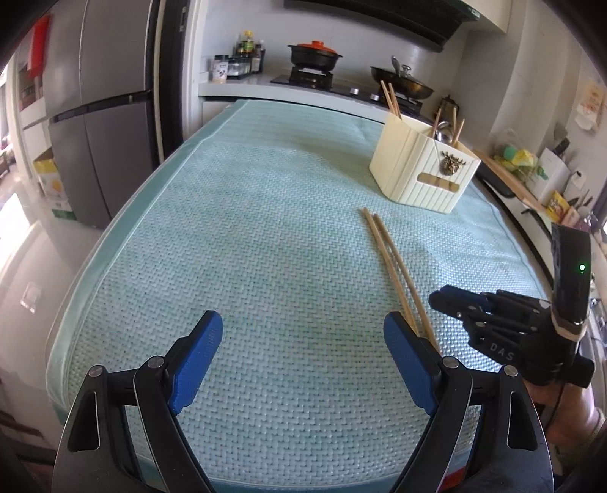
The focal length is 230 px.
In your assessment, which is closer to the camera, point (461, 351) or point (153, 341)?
point (153, 341)

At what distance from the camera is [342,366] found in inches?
6.69

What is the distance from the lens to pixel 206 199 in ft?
0.924

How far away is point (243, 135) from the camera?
439 mm

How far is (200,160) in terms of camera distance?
1.127 feet

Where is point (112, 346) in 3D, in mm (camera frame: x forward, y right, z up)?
(136, -157, -79)

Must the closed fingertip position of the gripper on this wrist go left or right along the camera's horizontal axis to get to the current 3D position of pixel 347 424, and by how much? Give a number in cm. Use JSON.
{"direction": "right", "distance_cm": 3.4}

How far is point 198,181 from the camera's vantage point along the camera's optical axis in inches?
12.08

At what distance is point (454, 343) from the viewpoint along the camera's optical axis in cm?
19.5

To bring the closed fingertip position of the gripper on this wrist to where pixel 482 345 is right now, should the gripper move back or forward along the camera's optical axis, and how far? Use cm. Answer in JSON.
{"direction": "back", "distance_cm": 1.8}

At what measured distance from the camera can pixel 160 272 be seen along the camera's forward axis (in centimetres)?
19.6

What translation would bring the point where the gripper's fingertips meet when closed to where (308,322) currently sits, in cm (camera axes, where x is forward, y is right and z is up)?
(6.2, 0.6, -2.6)

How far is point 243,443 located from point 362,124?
0.807m

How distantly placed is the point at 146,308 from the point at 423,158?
15.25 inches

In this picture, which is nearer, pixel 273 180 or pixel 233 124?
pixel 273 180

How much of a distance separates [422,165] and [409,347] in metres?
0.308

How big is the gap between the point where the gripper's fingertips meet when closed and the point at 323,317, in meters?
0.075

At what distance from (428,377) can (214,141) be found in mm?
479

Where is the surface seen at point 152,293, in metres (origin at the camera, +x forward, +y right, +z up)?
(0.180, -0.136, -0.038)

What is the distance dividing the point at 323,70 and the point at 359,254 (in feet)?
3.156

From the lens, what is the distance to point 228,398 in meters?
0.138

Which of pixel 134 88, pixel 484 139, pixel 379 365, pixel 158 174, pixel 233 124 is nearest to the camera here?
pixel 379 365

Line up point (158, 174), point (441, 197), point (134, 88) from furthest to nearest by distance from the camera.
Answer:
1. point (134, 88)
2. point (441, 197)
3. point (158, 174)

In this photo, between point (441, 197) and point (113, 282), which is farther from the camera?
point (441, 197)

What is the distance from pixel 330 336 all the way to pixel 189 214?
0.209 meters

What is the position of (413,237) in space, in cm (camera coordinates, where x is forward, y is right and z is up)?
(30.2, 15.7, 2.0)

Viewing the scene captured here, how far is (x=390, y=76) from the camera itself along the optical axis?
738 millimetres
